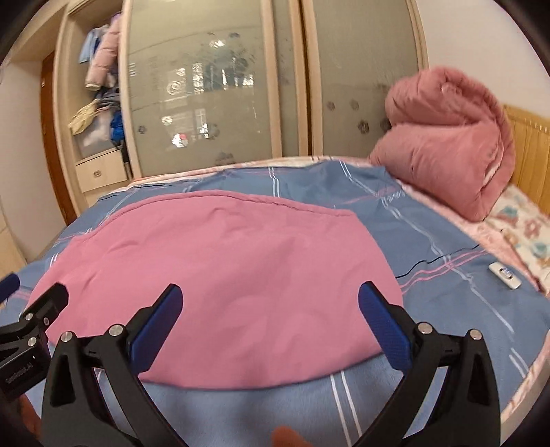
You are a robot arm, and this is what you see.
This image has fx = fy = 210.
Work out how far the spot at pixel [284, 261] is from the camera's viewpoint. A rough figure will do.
10 in

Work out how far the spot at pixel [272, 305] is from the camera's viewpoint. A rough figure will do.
8 in

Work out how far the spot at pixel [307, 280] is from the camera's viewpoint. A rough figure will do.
9 in

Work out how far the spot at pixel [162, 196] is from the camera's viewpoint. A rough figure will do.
15 in

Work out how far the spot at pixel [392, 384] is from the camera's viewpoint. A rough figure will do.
6 in

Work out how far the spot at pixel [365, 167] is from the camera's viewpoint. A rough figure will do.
33 in

